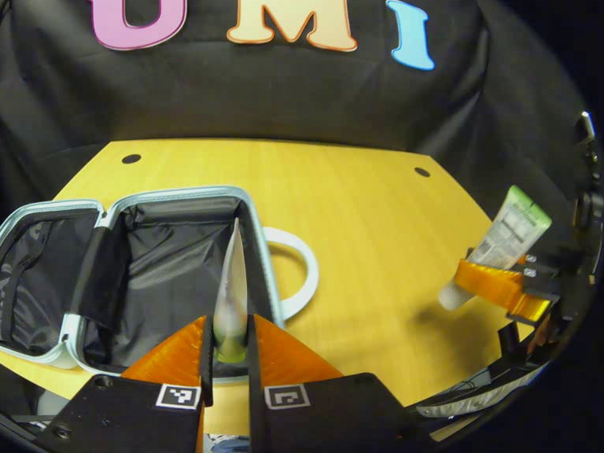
Q: Please determine how far apart the suitcase at pixel [123, 271] and the slim pale tube at pixel [231, 295] are.
A. 276 mm
B. 177 mm
A: A
Q: Please determine how far apart the surface at [163, 131] and the wooden table at pixel [376, 240] are.
A. 4028 mm
B. 643 mm
C. 1185 mm
D. 2184 mm
A: B
Q: Please determine how far apart the surface at [234, 145] and the surface at [74, 217] are.
A. 2138 mm
B. 1017 mm
C. 230 mm
D. 483 mm
A: D
